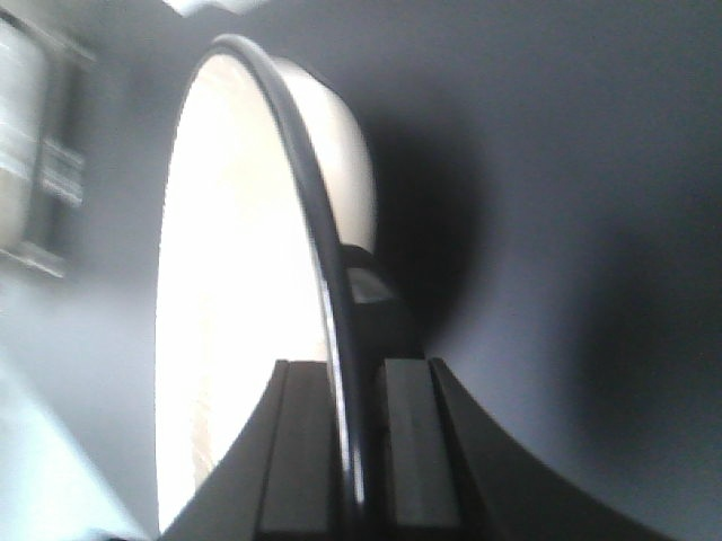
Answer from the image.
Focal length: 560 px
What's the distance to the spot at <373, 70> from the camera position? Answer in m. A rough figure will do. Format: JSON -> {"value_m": 0.40}
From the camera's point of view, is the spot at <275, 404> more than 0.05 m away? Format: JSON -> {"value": true}
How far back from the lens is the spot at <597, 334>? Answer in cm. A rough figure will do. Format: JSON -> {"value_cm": 25}
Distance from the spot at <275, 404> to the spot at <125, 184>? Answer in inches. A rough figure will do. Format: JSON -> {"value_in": 28}
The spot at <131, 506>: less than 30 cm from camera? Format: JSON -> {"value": false}
